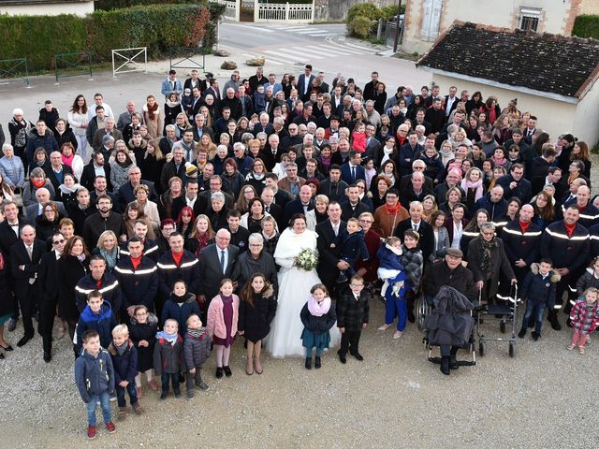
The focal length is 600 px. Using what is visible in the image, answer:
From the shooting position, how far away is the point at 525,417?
7121 millimetres

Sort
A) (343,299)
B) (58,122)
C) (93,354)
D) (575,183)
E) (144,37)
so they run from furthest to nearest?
(144,37) > (58,122) > (575,183) > (343,299) > (93,354)

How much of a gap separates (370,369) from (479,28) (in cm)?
1319

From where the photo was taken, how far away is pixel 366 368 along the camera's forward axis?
7875mm

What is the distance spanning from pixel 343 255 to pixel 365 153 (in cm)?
412

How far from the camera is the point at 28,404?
6965 millimetres

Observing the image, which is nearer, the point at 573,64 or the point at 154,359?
the point at 154,359

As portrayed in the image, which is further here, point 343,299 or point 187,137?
point 187,137

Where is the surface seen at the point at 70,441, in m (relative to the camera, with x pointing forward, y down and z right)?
(6.46, 2.33, -2.45)

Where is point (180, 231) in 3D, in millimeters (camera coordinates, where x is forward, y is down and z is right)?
(8445, 98, -1671)

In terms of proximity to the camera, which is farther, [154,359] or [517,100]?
[517,100]

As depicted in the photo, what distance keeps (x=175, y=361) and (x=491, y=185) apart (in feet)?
20.3

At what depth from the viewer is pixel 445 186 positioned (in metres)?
9.95

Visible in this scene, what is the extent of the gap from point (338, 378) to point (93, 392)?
2981 millimetres

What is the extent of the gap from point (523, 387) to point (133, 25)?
23.5 m

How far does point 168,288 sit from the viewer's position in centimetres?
753

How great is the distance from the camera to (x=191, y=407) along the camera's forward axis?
7020 millimetres

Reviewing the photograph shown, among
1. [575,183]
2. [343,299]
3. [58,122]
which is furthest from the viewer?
[58,122]

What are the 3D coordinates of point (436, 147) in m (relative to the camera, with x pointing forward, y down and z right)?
(12.49, -1.60, 2.84)

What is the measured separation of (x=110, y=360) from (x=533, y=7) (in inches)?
1001

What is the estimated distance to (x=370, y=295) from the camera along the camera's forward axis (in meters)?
9.41

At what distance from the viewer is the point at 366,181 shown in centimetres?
1067

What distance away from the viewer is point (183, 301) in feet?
23.1
